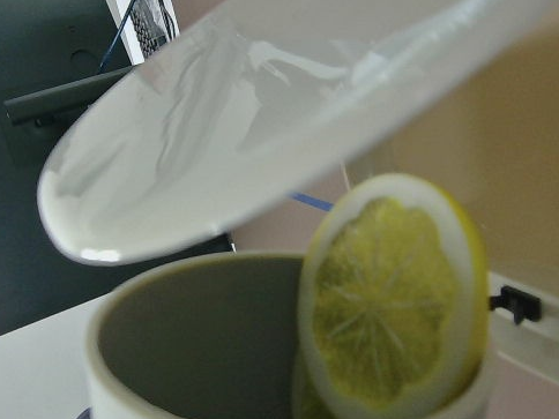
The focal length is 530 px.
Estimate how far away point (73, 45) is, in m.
0.83
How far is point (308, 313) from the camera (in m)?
0.14
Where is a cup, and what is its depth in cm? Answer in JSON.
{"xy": [193, 339], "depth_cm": 14.7}
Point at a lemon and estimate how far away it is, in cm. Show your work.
Position in the image: (393, 309)
Edges: (298, 302), (487, 302)
Apparent span = 487 - 298 = 189 px
True span ≈ 4.8 cm
Distance from the camera = focal length · true span / apparent span = 530 · 4.8 / 189 = 13.5 cm
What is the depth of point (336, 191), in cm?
47.3
